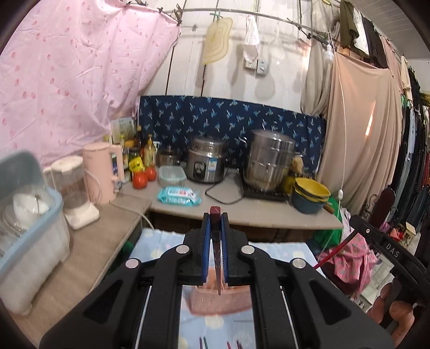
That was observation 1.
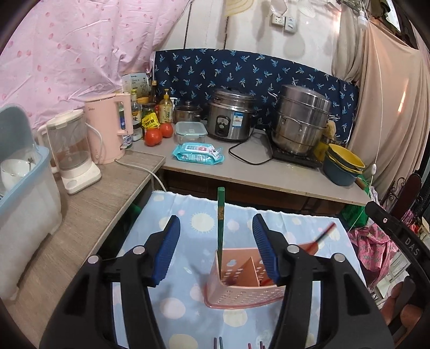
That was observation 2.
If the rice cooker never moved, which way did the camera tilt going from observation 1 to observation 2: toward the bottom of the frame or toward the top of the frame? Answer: toward the bottom of the frame
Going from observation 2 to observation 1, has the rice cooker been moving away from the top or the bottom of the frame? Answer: the top
